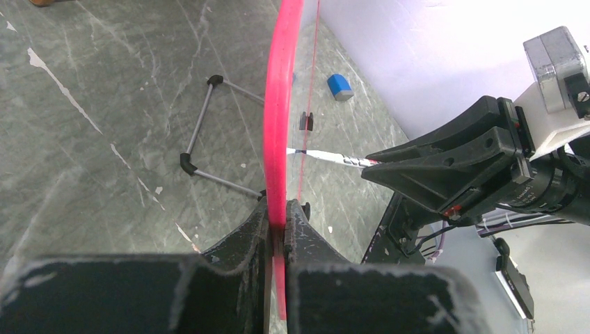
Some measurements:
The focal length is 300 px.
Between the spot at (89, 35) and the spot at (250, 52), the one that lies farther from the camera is the spot at (250, 52).
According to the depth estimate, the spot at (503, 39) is 24.2 inches from the camera.
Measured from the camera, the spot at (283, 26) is 3.5 inches away.
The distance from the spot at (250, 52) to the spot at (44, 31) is 10.5 inches.
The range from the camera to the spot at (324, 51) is 25.7 inches.
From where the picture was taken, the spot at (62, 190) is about 9.8 inches away.
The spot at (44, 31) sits 11.5 inches from the camera.
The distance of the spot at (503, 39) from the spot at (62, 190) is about 30.8 inches.
